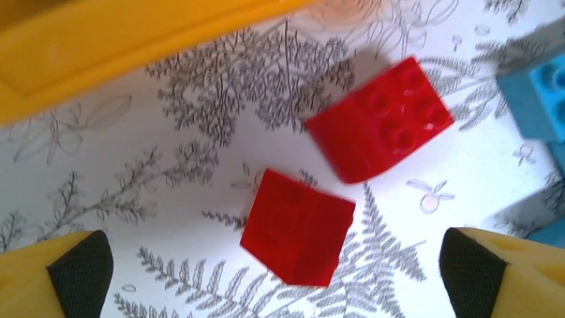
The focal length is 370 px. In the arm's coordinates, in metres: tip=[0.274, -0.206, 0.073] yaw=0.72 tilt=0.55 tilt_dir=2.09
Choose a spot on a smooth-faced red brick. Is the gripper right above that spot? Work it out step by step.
Smooth-faced red brick: pixel (297, 228)
Going straight down, the gripper lands at: (260, 216)
Offset right in the picture ~ 0.011 m
Offset up in the picture ~ -0.001 m
Picture right, in the arm's axes = (cos(yaw), sin(yaw)) = (cos(0.72), sin(0.72)) = (0.752, 0.659)
Picture up, in the arm's axes = (-sin(yaw), cos(yaw)) = (-0.659, 0.752)
Move = offset right * picture right + offset up * picture up = 0.011 * (0.752, 0.659) + (-0.001) * (-0.659, 0.752) = (0.009, 0.006) m
Target = tip + move = (0.274, -0.206) + (0.009, 0.006) = (0.283, -0.200) m
Distance to move = sqrt(0.009**2 + 0.006**2) = 0.011 m
Lined up (within 0.02 m)? 0.011 < 0.02, so yes
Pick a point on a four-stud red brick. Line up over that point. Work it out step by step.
Four-stud red brick: pixel (380, 117)
Going straight down, the gripper lands at: (260, 216)
Offset right in the picture ~ 0.045 m
Offset up in the picture ~ 0.036 m
Picture right, in the arm's axes = (cos(yaw), sin(yaw)) = (cos(0.72), sin(0.72)) = (0.752, 0.659)
Picture up, in the arm's axes = (-sin(yaw), cos(yaw)) = (-0.659, 0.752)
Move = offset right * picture right + offset up * picture up = 0.045 * (0.752, 0.659) + 0.036 * (-0.659, 0.752) = (0.010, 0.057) m
Target = tip + move = (0.274, -0.206) + (0.010, 0.057) = (0.284, -0.149) m
Distance to move = sqrt(0.010**2 + 0.057**2) = 0.058 m
Already lined up (within 0.02 m)? 0.058 >= 0.02, so no
